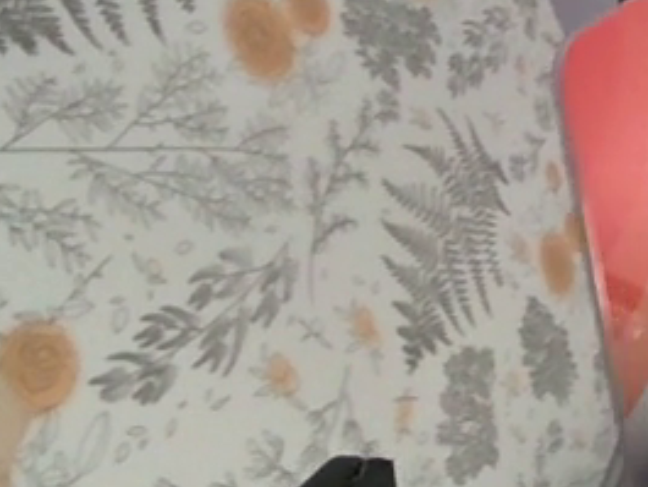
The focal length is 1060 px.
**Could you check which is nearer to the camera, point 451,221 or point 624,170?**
Point 624,170

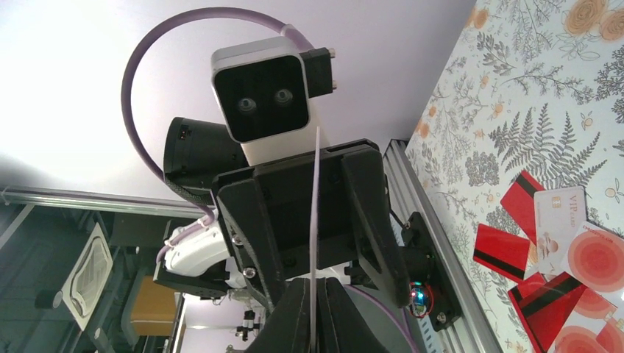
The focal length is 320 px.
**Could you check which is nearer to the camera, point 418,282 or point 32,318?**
Point 418,282

